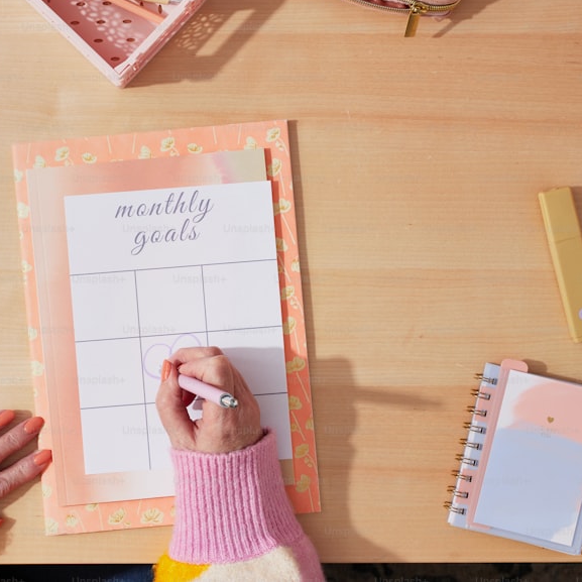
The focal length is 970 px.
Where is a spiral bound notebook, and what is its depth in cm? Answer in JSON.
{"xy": [531, 457], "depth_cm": 71.8}
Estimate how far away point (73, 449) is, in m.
0.730
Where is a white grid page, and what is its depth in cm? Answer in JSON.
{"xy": [170, 307], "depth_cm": 72.8}
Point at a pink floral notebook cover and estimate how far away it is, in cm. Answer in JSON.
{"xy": [52, 296], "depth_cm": 73.3}
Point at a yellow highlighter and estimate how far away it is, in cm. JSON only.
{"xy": [570, 263], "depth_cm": 72.4}
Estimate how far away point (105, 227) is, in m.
0.733
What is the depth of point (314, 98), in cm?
73.7
